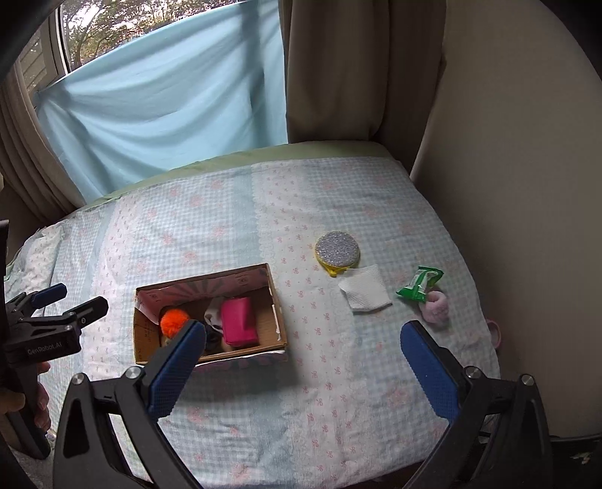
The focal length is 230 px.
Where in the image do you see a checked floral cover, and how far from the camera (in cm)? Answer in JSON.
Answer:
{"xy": [210, 225], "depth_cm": 61.8}

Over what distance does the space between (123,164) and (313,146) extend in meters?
0.939

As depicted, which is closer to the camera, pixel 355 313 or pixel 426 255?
pixel 355 313

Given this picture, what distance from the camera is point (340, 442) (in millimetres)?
351

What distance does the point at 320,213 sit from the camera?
629 millimetres

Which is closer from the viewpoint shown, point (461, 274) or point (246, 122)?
point (461, 274)

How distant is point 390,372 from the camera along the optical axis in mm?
419

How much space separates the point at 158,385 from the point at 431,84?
3.324ft

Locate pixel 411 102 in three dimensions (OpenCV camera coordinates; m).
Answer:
(0.431, -0.591, 0.673)

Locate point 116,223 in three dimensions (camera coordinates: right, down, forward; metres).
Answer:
(-0.666, -0.119, 0.641)

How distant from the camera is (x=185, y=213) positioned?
64.6 centimetres

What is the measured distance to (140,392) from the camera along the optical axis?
0.058 metres

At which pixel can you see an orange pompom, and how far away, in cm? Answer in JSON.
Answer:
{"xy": [173, 321], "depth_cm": 43.0}

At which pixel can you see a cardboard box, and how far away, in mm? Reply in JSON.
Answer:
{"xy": [280, 331], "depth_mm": 391}

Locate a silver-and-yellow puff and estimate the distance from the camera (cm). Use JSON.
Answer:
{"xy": [337, 249], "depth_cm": 55.8}

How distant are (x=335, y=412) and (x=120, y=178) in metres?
1.348

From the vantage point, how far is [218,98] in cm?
77.6

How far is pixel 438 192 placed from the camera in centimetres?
80.2

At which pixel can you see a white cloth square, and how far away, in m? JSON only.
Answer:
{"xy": [364, 293], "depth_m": 0.507}

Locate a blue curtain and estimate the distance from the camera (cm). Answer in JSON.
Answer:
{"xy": [161, 97], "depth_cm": 67.4}

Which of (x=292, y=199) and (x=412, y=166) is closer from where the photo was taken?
(x=292, y=199)

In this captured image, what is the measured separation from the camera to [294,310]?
502 mm

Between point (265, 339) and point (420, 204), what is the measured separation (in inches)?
23.43
